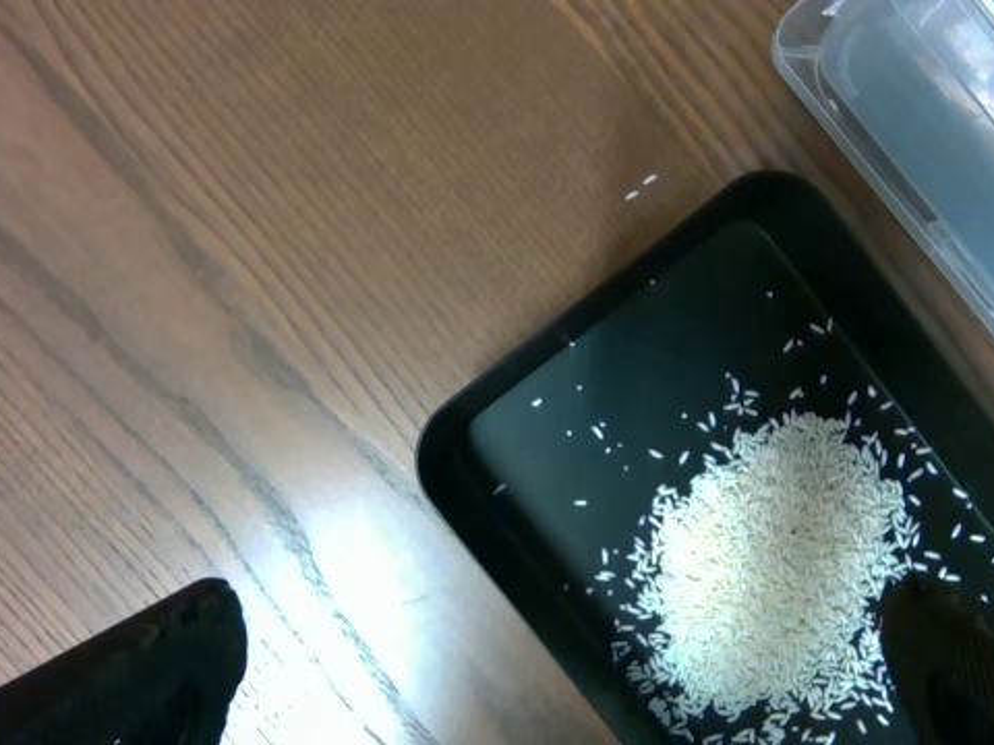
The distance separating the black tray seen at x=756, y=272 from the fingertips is 22.5 cm.
